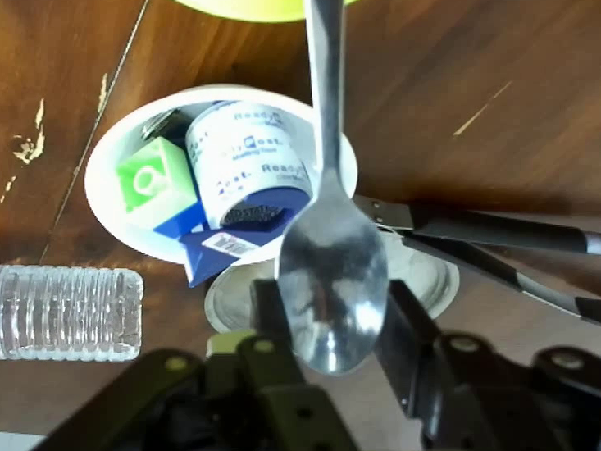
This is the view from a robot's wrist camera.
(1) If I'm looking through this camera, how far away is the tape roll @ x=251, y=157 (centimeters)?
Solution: Approximately 26.8 centimeters
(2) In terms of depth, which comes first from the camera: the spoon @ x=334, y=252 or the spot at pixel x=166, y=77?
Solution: The spoon @ x=334, y=252
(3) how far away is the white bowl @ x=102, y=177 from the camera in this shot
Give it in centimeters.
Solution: Approximately 28.7 centimeters
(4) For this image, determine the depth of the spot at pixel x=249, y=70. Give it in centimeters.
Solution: Approximately 29.1 centimeters
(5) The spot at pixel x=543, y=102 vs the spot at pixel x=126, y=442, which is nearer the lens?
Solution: The spot at pixel x=126, y=442
